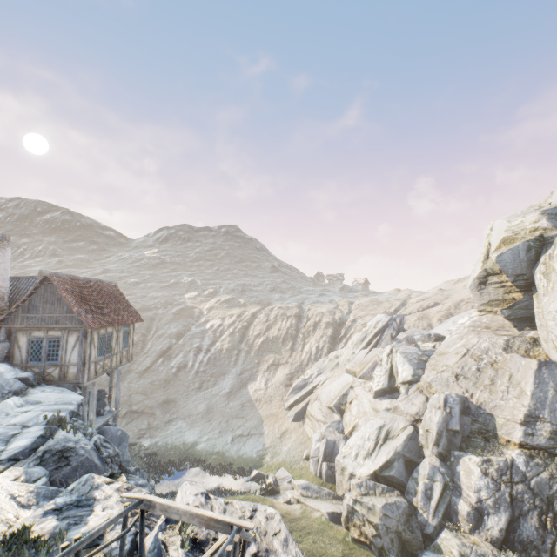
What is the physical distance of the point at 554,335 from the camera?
1620cm

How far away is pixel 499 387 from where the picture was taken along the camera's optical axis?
17.9 meters

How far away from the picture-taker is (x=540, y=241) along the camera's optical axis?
62.7 feet

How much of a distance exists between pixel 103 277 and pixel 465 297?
8308cm

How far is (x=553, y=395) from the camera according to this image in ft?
50.7

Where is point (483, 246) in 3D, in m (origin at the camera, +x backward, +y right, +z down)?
(-26.14, 19.24, -2.98)

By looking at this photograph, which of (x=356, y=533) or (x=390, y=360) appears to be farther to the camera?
(x=390, y=360)

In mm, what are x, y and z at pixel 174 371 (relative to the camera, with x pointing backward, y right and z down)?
(-39062, -14587, 13000)

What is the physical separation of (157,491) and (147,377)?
18824 mm

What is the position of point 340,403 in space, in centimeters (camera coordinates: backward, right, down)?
(-2733, 611, 1225)

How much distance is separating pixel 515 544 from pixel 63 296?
2539cm

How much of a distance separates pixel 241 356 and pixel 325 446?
22611 mm

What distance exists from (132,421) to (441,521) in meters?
28.8

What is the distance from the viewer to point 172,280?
77438 millimetres

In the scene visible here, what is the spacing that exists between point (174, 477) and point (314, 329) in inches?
1196

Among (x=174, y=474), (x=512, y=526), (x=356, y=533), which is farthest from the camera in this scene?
(x=174, y=474)

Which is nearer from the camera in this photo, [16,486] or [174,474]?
[16,486]

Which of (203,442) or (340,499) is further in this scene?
(203,442)

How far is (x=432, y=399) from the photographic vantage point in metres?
19.0

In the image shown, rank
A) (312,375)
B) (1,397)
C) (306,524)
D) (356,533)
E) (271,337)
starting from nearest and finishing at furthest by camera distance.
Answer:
(1,397) → (356,533) → (306,524) → (312,375) → (271,337)

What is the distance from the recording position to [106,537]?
4961 millimetres

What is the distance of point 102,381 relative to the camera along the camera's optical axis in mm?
35906

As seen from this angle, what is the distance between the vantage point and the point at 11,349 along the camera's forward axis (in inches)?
588
